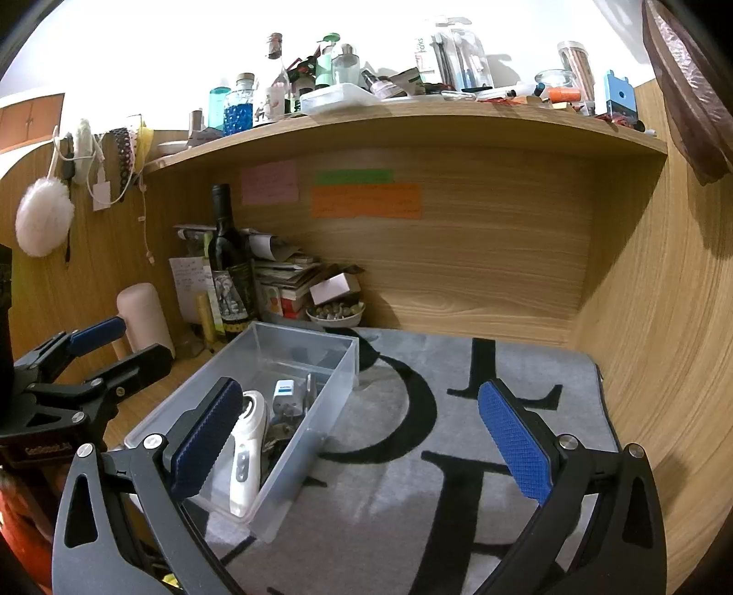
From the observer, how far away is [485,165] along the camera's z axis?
39.3cm

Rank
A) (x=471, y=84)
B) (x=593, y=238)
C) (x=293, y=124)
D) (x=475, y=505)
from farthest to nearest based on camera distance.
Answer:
(x=593, y=238) → (x=471, y=84) → (x=293, y=124) → (x=475, y=505)

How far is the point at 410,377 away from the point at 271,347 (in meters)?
0.21

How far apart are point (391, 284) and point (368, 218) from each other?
133 mm

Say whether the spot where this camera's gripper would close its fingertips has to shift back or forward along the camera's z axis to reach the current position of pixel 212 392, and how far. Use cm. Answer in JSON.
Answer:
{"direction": "back", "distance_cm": 3.6}

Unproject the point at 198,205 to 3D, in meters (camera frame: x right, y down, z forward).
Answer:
(-0.358, -0.218, 0.529)

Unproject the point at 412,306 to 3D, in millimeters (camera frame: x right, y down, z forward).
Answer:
(102, 5, 539)

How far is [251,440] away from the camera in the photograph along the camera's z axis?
0.25 meters

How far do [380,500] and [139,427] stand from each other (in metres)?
0.25

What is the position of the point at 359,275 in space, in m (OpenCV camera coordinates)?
(0.001, -0.055, 0.551)

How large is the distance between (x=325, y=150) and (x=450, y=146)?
219 millimetres

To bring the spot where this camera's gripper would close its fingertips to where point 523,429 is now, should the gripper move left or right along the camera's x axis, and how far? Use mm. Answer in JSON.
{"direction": "right", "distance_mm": 51}

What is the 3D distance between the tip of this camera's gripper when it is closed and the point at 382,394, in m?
0.25

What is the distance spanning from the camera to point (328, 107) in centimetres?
23.0

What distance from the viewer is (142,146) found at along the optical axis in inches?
12.88

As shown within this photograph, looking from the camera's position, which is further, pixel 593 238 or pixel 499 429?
pixel 593 238

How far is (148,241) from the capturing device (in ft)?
1.39

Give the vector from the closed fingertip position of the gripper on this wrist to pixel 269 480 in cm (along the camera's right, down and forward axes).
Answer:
(-6.9, 9.6, 4.6)

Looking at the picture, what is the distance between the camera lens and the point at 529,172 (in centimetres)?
36.9

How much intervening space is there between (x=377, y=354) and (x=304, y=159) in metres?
0.39

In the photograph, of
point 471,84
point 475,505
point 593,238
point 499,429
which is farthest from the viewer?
point 593,238

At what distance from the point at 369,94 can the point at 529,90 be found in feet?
0.54

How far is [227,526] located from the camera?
18.1cm

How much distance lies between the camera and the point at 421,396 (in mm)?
359

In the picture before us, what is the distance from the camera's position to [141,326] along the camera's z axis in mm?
369

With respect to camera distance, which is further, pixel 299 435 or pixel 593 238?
pixel 593 238
